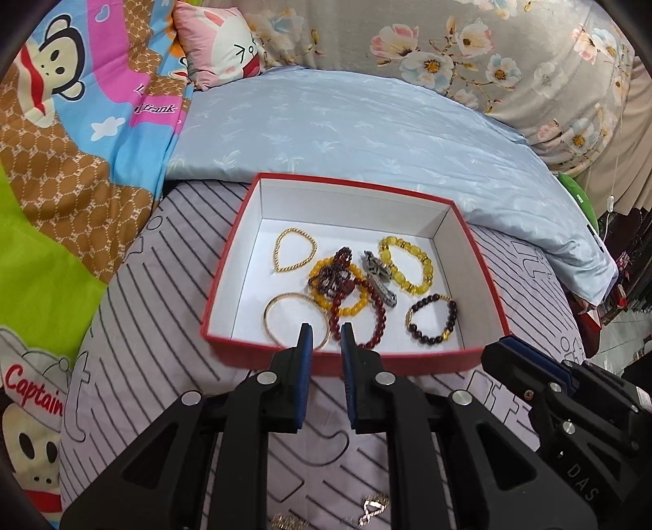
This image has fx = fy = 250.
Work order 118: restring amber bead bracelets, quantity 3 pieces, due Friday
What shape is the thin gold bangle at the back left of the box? It is shaped like a heart.
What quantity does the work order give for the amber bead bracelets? 3 pieces
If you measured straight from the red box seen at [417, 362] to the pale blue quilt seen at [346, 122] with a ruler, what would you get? approx. 0.458 m
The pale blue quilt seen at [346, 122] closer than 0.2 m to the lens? no
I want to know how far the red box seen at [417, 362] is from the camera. approx. 0.155 m
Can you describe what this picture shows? A black robot gripper reaches toward an open box of bracelets on a bed covered with patterned bedding and cushions.
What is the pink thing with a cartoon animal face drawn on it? A small pillow
